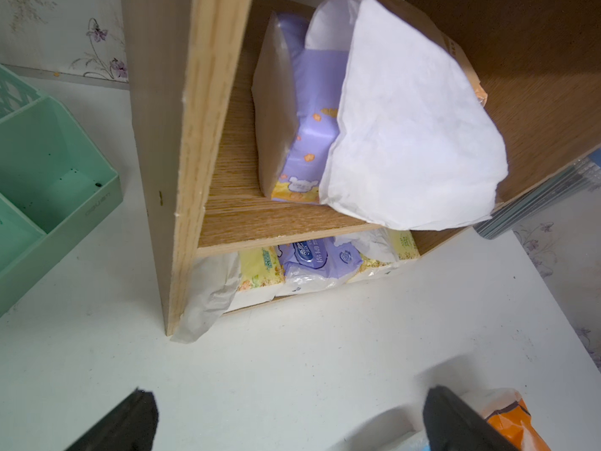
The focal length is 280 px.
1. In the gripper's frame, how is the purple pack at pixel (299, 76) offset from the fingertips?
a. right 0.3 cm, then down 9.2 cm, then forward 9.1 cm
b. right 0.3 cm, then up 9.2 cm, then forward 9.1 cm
b. right 0.3 cm, then up 9.2 cm, then forward 9.1 cm
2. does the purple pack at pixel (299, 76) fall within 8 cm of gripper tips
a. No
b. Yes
a. No
